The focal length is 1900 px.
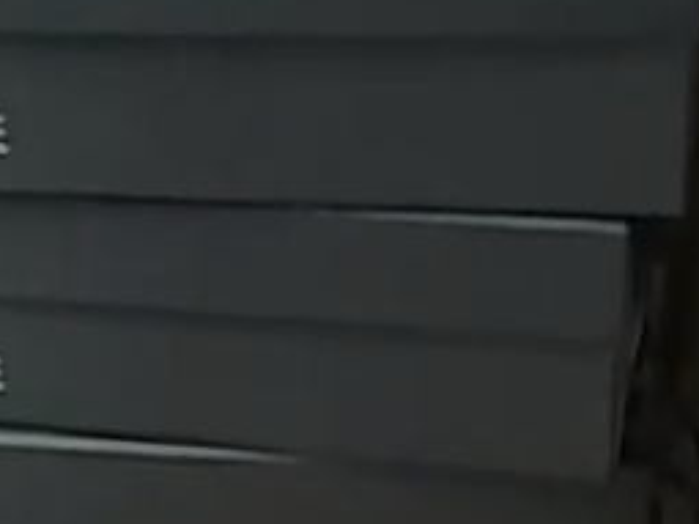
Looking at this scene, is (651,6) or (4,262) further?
(4,262)

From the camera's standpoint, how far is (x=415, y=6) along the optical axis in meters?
0.524

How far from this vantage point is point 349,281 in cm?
58.4

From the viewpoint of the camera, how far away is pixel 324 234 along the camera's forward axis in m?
0.577

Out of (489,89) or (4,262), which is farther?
(4,262)

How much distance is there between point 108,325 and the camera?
616 mm

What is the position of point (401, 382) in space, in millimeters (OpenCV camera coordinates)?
(16, 38, 602)

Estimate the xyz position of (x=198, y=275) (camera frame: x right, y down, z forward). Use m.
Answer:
(-0.048, 0.004, 0.596)

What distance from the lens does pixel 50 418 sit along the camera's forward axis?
0.641 m

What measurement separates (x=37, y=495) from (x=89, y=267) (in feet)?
0.308

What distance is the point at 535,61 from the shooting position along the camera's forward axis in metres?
0.530

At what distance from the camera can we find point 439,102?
0.558m

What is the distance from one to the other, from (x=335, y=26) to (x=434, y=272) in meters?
0.089

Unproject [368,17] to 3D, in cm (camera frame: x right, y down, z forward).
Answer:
(0.5, -6.8, 53.0)

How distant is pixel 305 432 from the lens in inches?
24.25

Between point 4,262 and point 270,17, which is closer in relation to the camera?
point 270,17

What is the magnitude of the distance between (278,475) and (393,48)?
0.162 meters

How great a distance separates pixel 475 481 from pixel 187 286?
11.1 centimetres

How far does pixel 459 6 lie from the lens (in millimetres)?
524

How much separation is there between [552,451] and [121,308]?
0.473 ft

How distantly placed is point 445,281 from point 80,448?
14.7 centimetres
